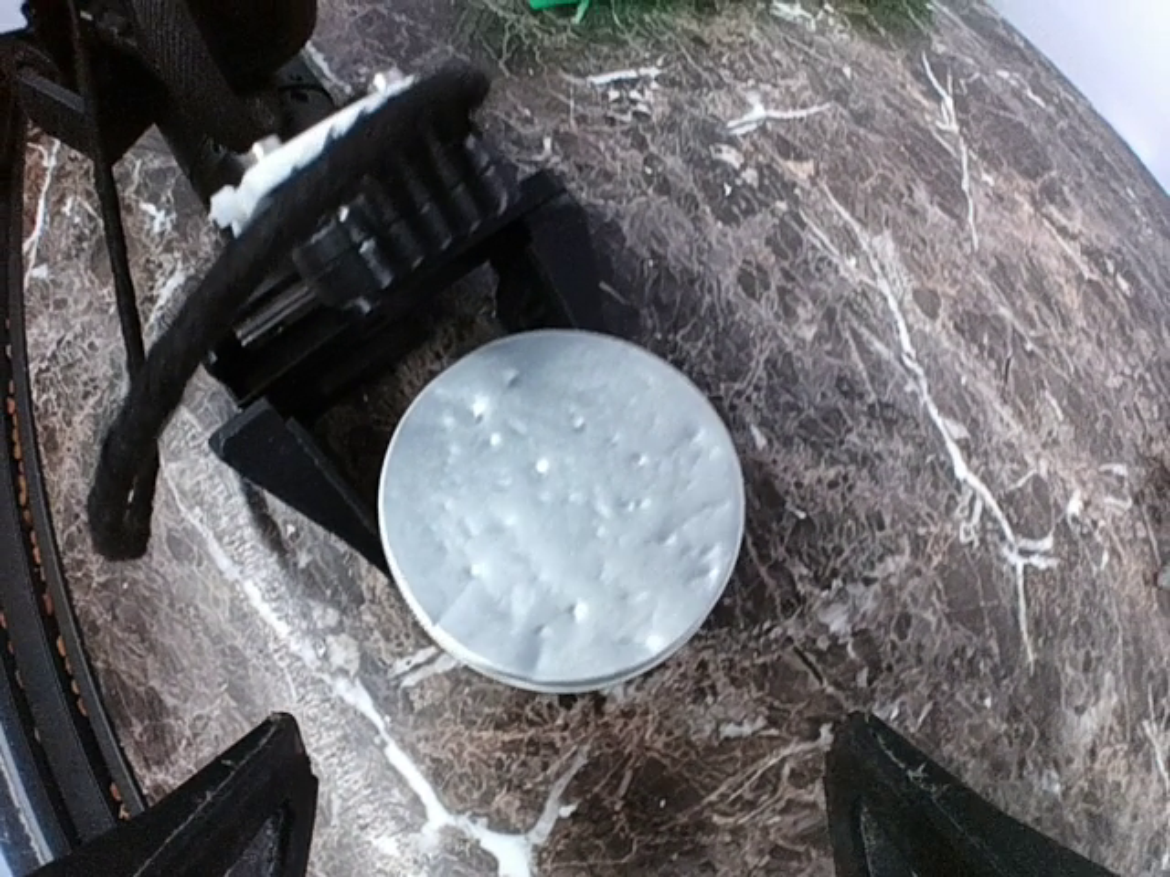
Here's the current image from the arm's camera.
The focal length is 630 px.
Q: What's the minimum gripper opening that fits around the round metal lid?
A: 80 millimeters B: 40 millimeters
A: A
